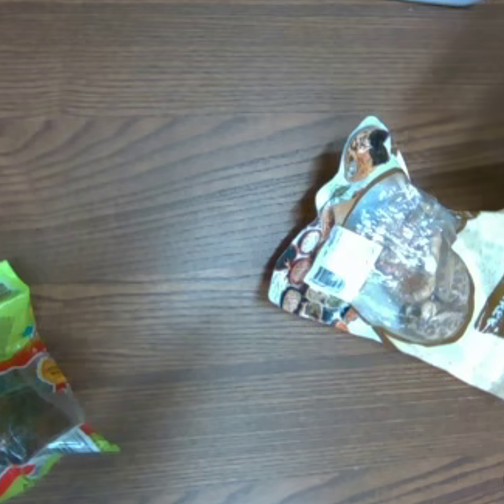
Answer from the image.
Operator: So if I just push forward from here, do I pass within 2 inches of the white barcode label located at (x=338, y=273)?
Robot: nope
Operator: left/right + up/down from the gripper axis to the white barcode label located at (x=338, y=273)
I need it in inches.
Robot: You'd move 2.9 inches right and 3.7 inches down.
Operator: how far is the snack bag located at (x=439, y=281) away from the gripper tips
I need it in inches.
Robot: Roughly 12.5 inches.
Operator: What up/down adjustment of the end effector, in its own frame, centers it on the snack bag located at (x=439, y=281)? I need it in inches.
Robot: Shift 4.0 inches down.
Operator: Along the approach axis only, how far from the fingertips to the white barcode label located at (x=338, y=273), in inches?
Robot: About 10.1 inches along the axis.
